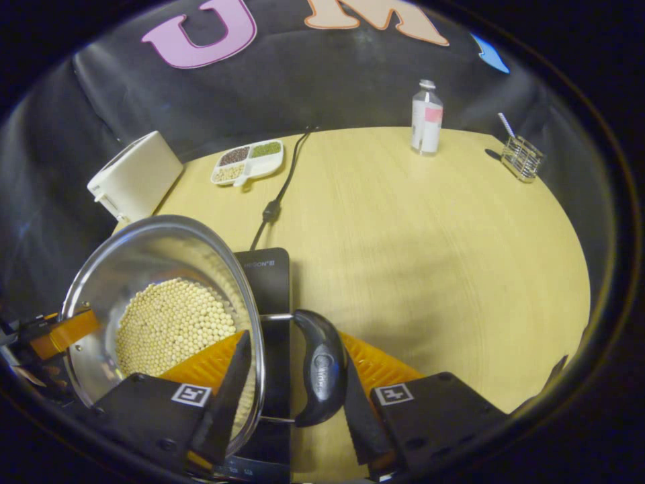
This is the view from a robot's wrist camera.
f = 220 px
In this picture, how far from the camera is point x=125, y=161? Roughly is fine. about 23 cm
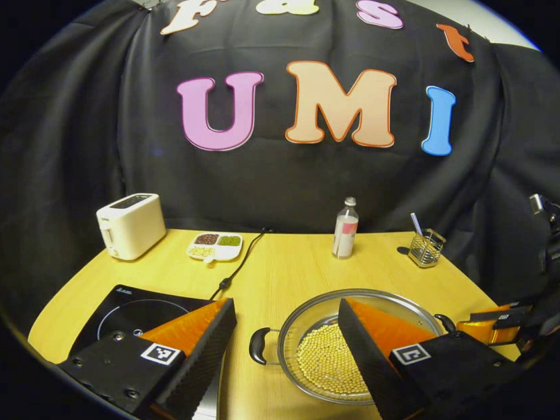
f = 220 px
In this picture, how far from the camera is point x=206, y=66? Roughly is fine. about 54 cm
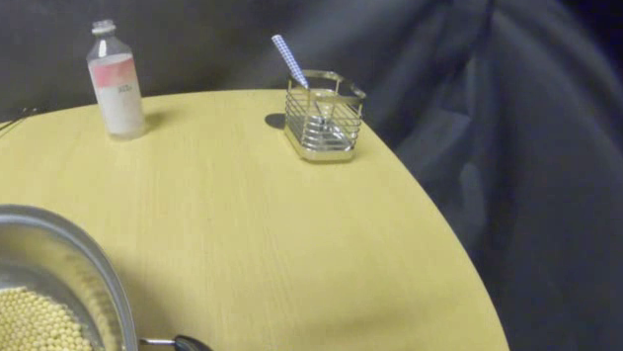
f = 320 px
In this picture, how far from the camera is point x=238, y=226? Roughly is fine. about 29 cm
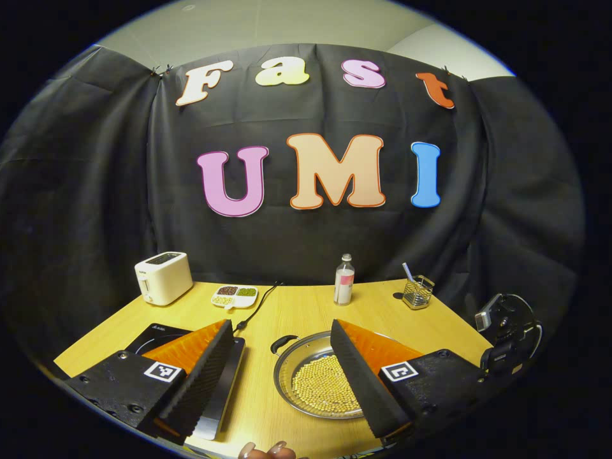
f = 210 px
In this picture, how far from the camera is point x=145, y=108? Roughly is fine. about 60 cm
